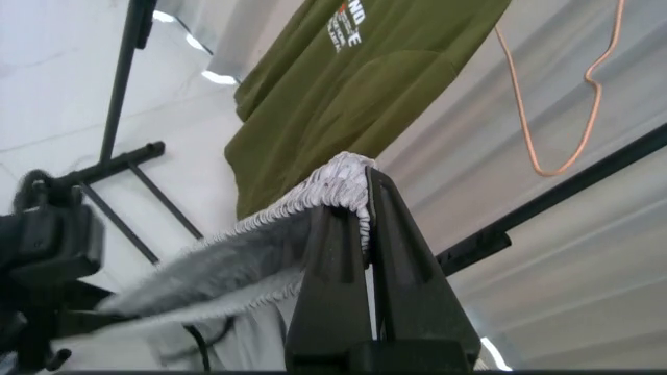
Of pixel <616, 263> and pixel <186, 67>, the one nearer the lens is pixel <616, 263>.
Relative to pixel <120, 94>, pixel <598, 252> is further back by 25.6cm.
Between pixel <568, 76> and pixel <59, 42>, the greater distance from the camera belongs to pixel <59, 42>.
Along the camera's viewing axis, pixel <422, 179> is 124.7cm out.
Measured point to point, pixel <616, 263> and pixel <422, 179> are 66.4cm apart.
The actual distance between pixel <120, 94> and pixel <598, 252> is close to 148.2cm.
